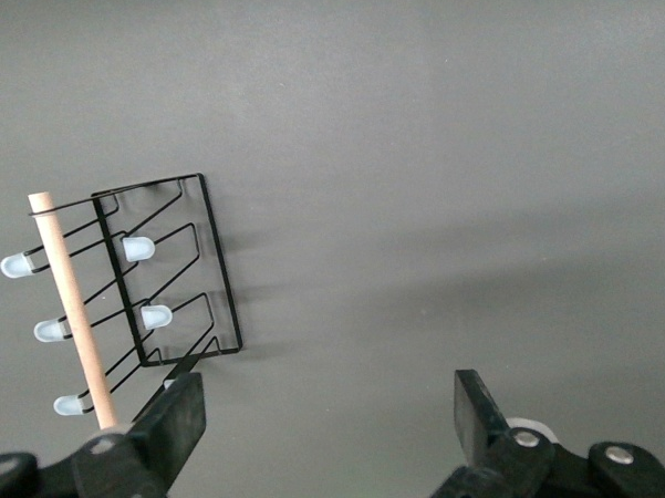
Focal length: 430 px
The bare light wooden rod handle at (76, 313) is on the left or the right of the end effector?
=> Hmm, left.
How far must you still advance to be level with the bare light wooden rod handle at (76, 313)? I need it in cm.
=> Still 18.8 cm.
